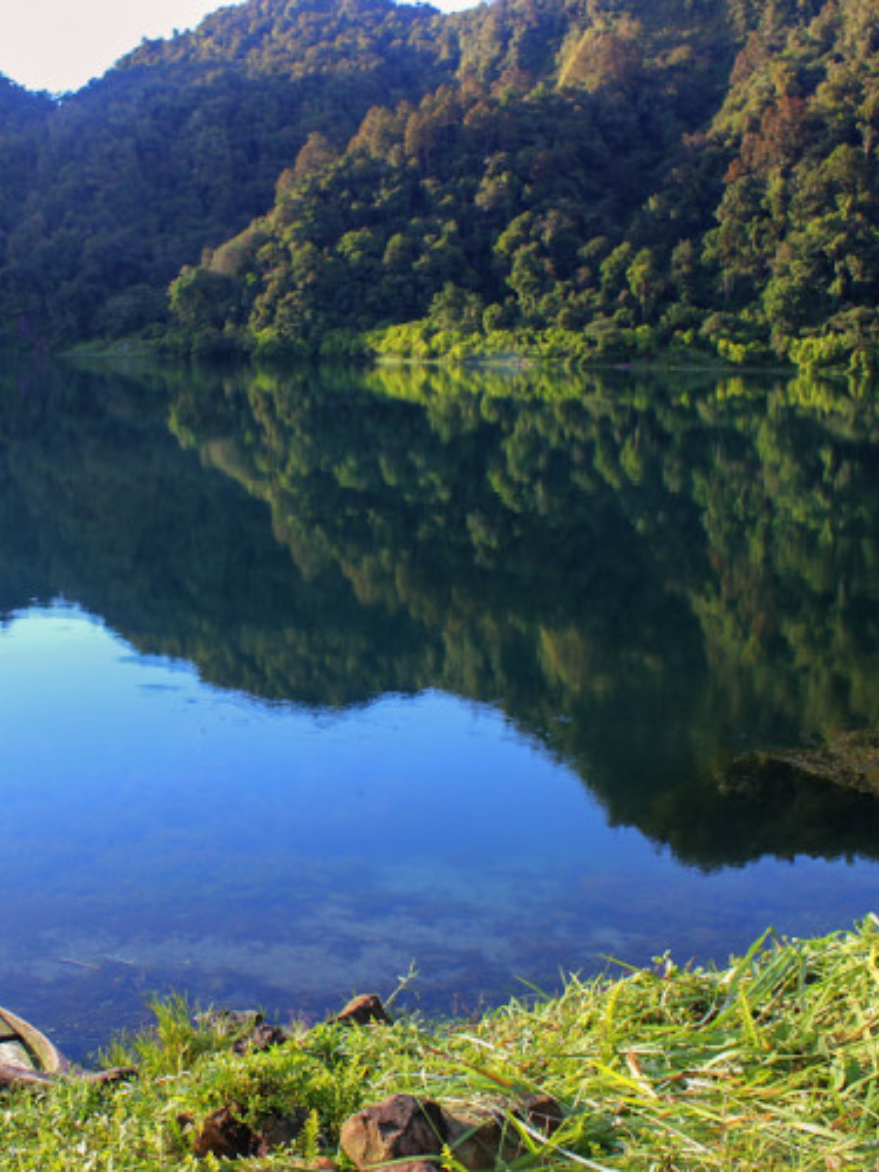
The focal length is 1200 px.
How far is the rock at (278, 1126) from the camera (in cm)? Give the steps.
Edges: (255, 1128), (304, 1128)
True span ~ 14.5 cm
Span in the image = 304 - 255 = 49 px
Distance = focal length * true span / span in the image = 1200 * 14.5 / 49 = 355.1 cm
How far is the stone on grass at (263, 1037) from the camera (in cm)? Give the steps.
Edges: (232, 1049), (286, 1033)
True span ~ 20.2 cm
Span in the image = sqrt((286 - 232)**2 + (1049 - 1033)**2) = 56 px
Distance = focal length * true span / span in the image = 1200 * 20.2 / 56 = 432.9 cm
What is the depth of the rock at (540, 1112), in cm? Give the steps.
Edges: (520, 1097), (561, 1124)
True span ~ 13.4 cm
Span in the image = sqrt((561 - 520)**2 + (1124 - 1097)**2) = 49 px
Distance = focal length * true span / span in the image = 1200 * 13.4 / 49 = 328.2 cm
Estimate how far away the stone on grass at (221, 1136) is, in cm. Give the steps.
Edges: (192, 1145), (259, 1145)
True span ~ 19.4 cm
Span in the image = 259 - 192 = 67 px
Distance = focal length * true span / span in the image = 1200 * 19.4 / 67 = 347.5 cm
